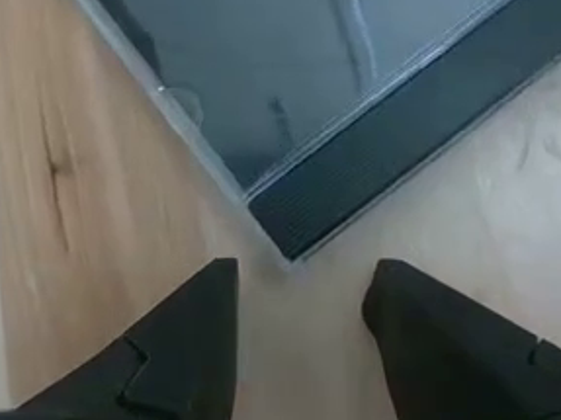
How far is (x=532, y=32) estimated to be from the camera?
112mm

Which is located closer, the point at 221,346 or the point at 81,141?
the point at 221,346

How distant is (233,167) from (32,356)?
0.05 m

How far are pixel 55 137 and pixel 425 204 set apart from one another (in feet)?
0.22

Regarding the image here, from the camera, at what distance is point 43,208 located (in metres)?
0.11

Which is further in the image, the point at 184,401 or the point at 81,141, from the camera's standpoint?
the point at 81,141

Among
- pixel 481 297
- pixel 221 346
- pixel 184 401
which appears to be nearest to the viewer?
pixel 184 401

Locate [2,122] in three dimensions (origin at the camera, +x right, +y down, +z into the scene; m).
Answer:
(-0.052, -0.016, 0.115)

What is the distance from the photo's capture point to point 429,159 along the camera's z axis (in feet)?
0.36

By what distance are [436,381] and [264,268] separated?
0.04 meters

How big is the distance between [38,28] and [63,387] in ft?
0.26

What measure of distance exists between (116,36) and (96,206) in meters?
0.03

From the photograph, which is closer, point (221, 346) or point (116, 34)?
point (221, 346)

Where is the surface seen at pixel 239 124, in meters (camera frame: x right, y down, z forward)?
(-0.008, -0.016, 0.116)

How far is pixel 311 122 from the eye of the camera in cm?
11.5

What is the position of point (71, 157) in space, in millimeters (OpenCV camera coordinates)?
(-38, -10, 114)

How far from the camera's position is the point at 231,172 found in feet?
0.37

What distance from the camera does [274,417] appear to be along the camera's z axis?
0.11 m

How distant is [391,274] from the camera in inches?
3.99

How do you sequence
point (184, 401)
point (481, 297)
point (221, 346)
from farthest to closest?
point (481, 297), point (221, 346), point (184, 401)

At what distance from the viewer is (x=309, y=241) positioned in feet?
0.36

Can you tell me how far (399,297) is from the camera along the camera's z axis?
96mm
